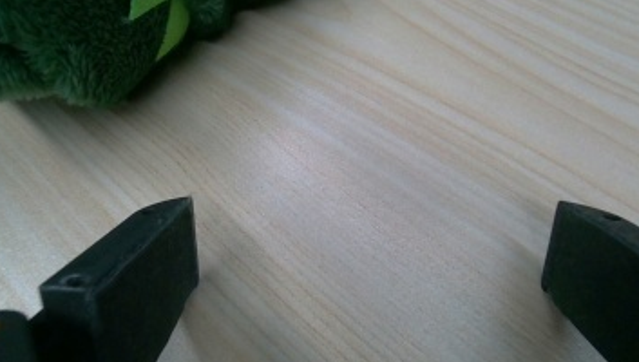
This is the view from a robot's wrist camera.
### Pixel x=619, y=142 or pixel x=491, y=326, farther from camera?
pixel x=619, y=142

### what is distance of pixel x=105, y=89 to the camera
(Unit: cm) Number only.
11.2

### Is pixel x=156, y=107 set back farther from the camera than the plush toy located at x=46, y=31? (Y/N)
Y

### Find the real distance, not the image one, between pixel x=393, y=151 and pixel x=619, y=142. (Unit: cm) Number only.
6.9

### How far is pixel x=84, y=73 from where the picture was taken in cm? Number only.
10.6

### What's the depth of pixel x=393, y=151 in this frame in cm? Number only.
11.7

### Report the depth value at pixel x=487, y=114. (Unit: cm) Number only.
12.3

### If I drew a straight line from the plush toy located at x=46, y=31 to pixel x=491, y=326, how long would it be in cm? Number only.
12.9

